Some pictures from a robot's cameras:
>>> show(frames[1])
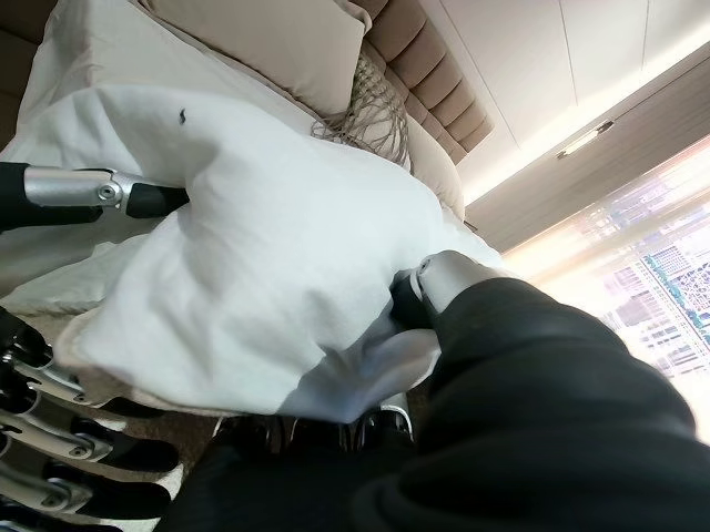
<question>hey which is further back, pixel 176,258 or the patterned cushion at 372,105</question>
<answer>patterned cushion at 372,105</answer>
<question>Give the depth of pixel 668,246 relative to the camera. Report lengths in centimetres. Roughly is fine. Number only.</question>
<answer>183</answer>
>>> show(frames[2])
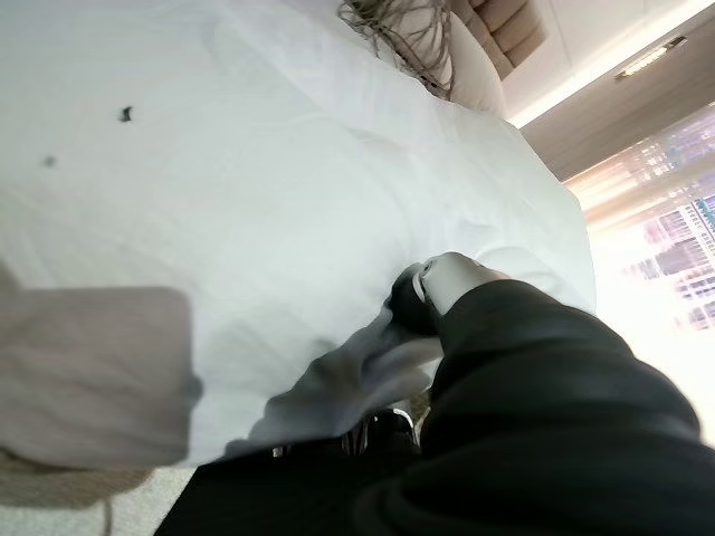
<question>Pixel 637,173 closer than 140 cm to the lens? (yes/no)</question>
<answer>No</answer>
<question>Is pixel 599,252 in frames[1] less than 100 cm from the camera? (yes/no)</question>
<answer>No</answer>
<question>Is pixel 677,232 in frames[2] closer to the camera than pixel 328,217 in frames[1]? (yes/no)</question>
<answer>No</answer>
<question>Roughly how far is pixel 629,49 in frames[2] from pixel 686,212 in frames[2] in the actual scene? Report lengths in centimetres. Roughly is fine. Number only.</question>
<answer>86</answer>
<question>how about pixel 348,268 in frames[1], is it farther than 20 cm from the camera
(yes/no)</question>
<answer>No</answer>
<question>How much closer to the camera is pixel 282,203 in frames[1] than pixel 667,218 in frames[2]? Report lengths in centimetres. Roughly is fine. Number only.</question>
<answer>172</answer>
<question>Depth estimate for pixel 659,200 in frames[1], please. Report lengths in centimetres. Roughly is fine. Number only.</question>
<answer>187</answer>
